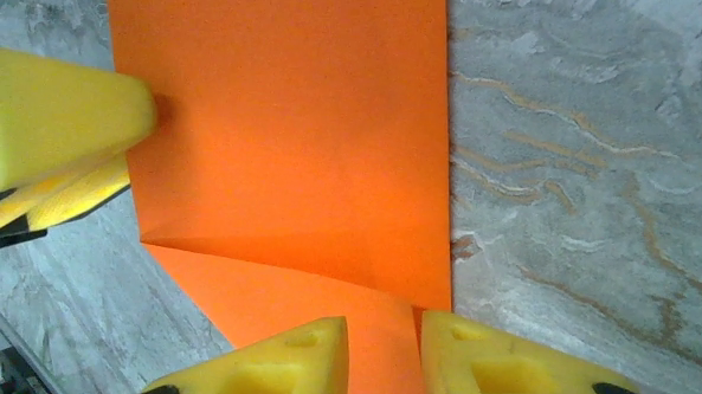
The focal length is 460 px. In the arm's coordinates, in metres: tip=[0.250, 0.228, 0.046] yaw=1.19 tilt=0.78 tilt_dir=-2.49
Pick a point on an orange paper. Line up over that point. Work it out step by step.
Orange paper: at (277, 4)
Where the gripper would land: (466, 291)
Error right in the image ≈ -0.048 m
Error up in the image ≈ 0.078 m
Image right, in the arm's axes = (cos(yaw), sin(yaw)) = (cos(1.19), sin(1.19)) = (0.372, 0.928)
Image up, in the arm's axes = (-sin(yaw), cos(yaw)) = (-0.928, 0.372)
Move = error right × image right + error up × image up = -0.048 × (0.372, 0.928) + 0.078 × (-0.928, 0.372) = (-0.090, -0.016) m
Target = tip + move = (0.250, 0.228) + (-0.090, -0.016) = (0.160, 0.212) m
Distance to move = √((-0.090)² + (-0.016)²) = 0.091 m
Lined up already (within 0.02 m)? 0.091 ≥ 0.02, so no
